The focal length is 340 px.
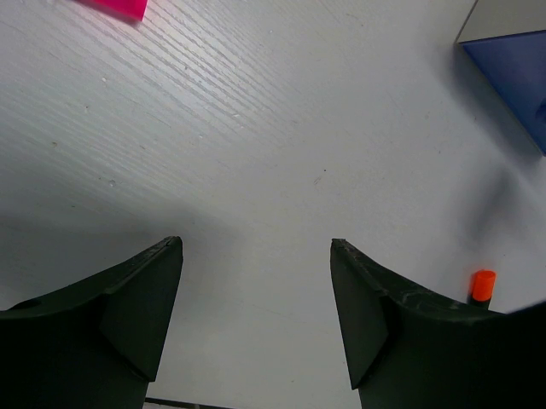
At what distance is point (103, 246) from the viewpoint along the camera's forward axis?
0.20m

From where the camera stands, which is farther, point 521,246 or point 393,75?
point 521,246

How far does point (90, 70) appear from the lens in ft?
0.56

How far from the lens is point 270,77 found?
0.22 metres

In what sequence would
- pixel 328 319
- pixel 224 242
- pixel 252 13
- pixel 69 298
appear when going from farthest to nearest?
pixel 328 319 → pixel 224 242 → pixel 252 13 → pixel 69 298

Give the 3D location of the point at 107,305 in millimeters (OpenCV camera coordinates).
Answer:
(-39, 24, 83)

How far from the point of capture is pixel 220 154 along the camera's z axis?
21.6 centimetres

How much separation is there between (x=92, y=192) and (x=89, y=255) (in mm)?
38

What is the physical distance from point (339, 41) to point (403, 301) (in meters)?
0.21

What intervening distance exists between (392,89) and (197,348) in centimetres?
25.3

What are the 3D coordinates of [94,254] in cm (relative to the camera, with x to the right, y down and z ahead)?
(-10.2, 2.8, 19.8)

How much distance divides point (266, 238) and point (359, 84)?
0.13 metres

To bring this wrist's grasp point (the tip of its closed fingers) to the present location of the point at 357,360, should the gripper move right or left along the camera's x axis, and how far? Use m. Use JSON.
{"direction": "right", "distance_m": 0.034}

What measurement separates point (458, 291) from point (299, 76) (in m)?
0.33

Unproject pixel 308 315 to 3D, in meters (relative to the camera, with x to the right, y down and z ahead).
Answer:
(0.037, 0.095, 0.295)

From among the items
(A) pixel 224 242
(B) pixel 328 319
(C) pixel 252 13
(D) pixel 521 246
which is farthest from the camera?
(D) pixel 521 246

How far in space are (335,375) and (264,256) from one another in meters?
0.17

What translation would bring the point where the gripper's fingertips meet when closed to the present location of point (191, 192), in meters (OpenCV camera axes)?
(-0.043, -0.026, 0.065)

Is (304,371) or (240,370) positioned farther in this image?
(304,371)

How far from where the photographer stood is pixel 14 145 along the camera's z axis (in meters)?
0.17

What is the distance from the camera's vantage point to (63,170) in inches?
7.01

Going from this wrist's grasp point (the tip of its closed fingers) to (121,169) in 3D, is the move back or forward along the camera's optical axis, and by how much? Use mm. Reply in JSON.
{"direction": "forward", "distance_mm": 42}

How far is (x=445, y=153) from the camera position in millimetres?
318

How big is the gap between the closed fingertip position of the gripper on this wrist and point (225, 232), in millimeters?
87

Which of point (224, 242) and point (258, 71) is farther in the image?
point (224, 242)

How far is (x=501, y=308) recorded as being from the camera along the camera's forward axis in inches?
18.40

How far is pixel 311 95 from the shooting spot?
0.23 meters
